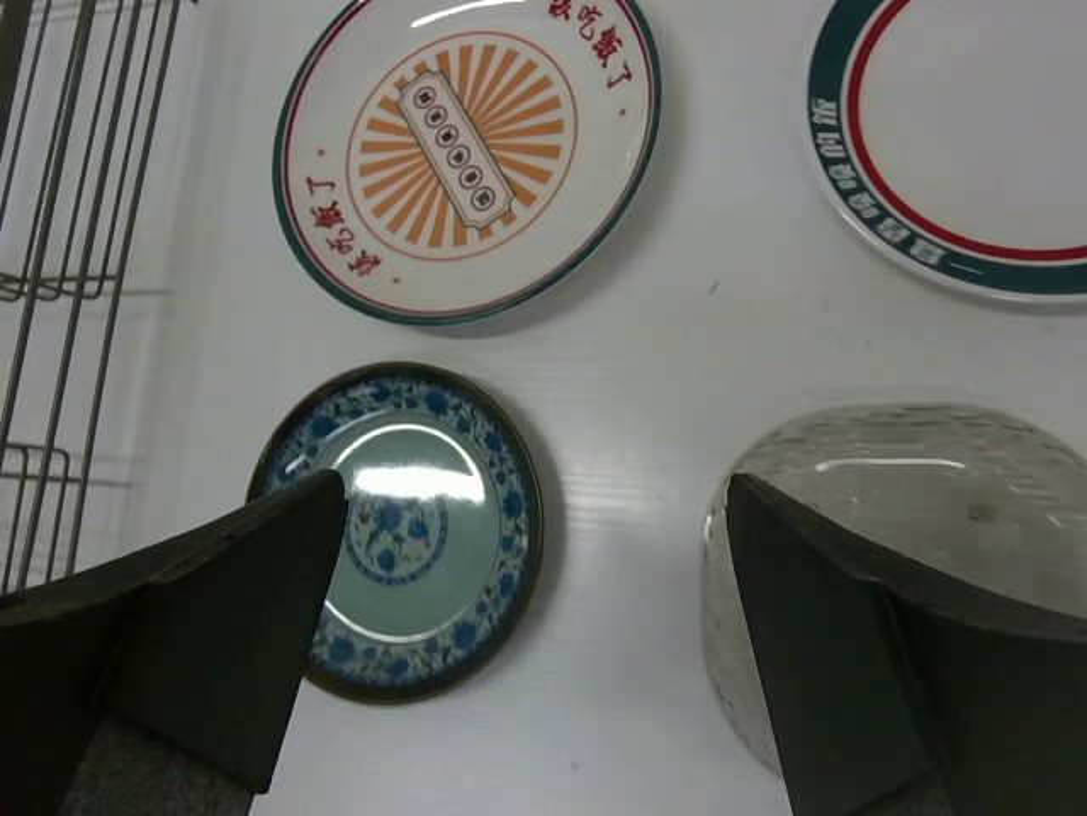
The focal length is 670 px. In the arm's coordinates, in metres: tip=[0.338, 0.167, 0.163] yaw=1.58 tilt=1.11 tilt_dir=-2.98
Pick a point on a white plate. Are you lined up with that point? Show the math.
White plate: at (466, 145)
Where the gripper would land if it went straight down: (644, 517)
Gap right in the picture ~ -0.084 m
Gap up in the picture ~ 0.186 m
Picture right, in the arm's axes = (cos(yaw), sin(yaw)) = (cos(1.58), sin(1.58)) = (-0.009, 1.000)
Picture up, in the arm's axes = (-sin(yaw), cos(yaw)) = (-1.000, -0.009)
Move = gap right * picture right + gap up * picture up = -0.084 * (-0.009, 1.000) + 0.186 * (-1.000, -0.009) = (-0.185, -0.086) m
Goal = tip + move = (0.338, 0.167) + (-0.185, -0.086) = (0.153, 0.081) m
Length of the move = sqrt((-0.185)**2 + (-0.086)**2) = 0.204 m
Lined up (within 0.02 m)? 0.204 >= 0.02, so no
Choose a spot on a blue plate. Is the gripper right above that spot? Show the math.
Blue plate: at (444, 536)
Where the gripper would land if it went straight down: (644, 517)
Gap right in the picture ~ -0.090 m
Gap up in the picture ~ -0.007 m
Picture right, in the arm's axes = (cos(yaw), sin(yaw)) = (cos(1.58), sin(1.58)) = (-0.009, 1.000)
Picture up, in the arm's axes = (-sin(yaw), cos(yaw)) = (-1.000, -0.009)
Move = gap right * picture right + gap up * picture up = -0.090 * (-0.009, 1.000) + (-0.007) * (-1.000, -0.009) = (0.008, -0.090) m
Goal = tip + move = (0.338, 0.167) + (0.008, -0.090) = (0.346, 0.077) m
Length of the move = sqrt(0.008**2 + (-0.090)**2) = 0.090 m
Lined up (within 0.02 m)? 0.090 >= 0.02, so no
